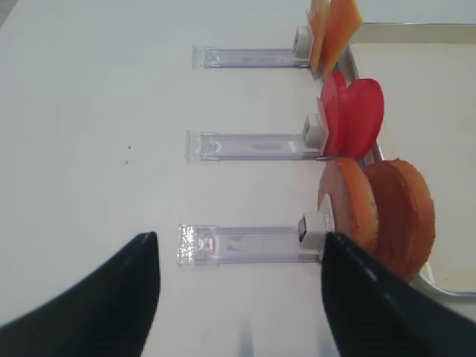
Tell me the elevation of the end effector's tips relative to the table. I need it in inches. ~7.8 inches
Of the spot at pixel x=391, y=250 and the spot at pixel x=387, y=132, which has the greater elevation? The spot at pixel x=391, y=250
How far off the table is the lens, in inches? ~12.3 inches
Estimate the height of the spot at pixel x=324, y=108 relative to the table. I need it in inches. ~1.9 inches
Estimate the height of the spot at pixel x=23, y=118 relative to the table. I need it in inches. ~0.0 inches
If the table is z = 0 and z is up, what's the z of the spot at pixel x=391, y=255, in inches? ~2.3 inches
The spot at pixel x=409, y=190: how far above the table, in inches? ~3.7 inches
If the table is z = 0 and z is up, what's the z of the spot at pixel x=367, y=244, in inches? ~3.3 inches
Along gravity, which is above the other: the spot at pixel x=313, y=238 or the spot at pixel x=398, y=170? The spot at pixel x=398, y=170
